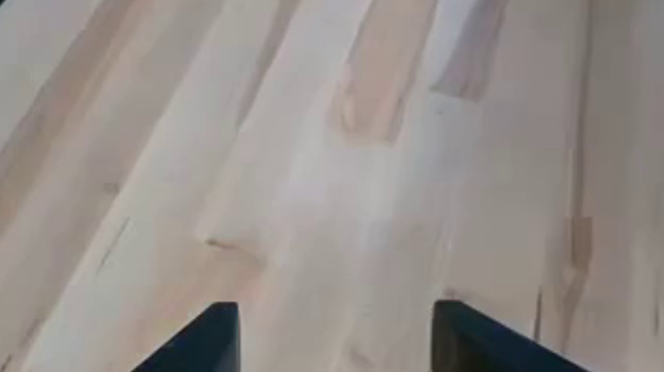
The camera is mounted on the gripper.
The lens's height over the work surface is 0.298 m.
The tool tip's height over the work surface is 0.197 m.
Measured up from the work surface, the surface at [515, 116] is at 0.000 m.
